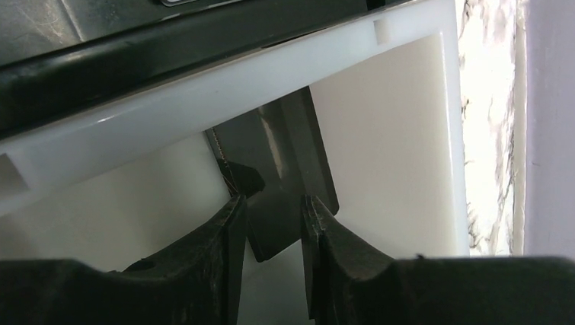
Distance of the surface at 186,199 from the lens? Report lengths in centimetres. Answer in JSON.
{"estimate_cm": 14.7}
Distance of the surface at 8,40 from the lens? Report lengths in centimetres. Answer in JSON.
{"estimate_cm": 10.4}
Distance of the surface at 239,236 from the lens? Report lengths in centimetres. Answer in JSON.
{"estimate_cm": 12.5}
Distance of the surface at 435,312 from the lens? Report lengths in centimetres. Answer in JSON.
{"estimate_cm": 3.0}
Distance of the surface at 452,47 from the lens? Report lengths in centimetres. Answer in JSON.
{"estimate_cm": 10.5}
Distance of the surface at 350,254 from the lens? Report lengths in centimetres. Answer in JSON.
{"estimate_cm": 8.0}
